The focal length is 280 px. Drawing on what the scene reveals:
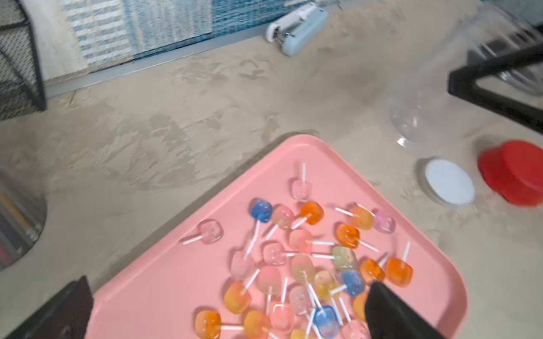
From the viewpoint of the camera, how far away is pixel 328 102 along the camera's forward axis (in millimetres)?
395

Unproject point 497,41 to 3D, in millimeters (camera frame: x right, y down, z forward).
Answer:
(141, -78, 197)

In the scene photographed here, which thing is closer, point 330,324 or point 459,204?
point 330,324

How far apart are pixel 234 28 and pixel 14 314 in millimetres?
441

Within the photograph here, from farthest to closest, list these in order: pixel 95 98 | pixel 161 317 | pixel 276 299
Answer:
pixel 95 98, pixel 276 299, pixel 161 317

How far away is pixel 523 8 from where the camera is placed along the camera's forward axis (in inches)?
22.97

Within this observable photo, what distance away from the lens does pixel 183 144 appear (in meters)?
0.326

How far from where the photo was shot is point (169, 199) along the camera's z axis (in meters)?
0.295

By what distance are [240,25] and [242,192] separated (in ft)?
0.965

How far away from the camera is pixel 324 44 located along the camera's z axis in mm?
451

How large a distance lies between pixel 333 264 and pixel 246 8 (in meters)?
0.375

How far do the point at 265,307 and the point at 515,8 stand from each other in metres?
0.699

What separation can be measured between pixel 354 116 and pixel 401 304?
0.322 meters

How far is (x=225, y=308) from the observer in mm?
259

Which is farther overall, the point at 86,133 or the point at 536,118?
the point at 86,133

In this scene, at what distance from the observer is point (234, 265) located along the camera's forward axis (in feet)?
0.903

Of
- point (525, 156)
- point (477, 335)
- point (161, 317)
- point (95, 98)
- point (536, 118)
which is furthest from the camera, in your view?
point (525, 156)

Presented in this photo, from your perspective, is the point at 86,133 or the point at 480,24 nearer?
the point at 480,24

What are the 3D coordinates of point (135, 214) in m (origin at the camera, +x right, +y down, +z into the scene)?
(-0.142, 0.044, 0.281)

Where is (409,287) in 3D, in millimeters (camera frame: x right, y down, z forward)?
(125, 101, 304)

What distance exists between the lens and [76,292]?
79mm

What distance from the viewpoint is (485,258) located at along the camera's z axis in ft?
1.105

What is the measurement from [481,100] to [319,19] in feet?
1.012
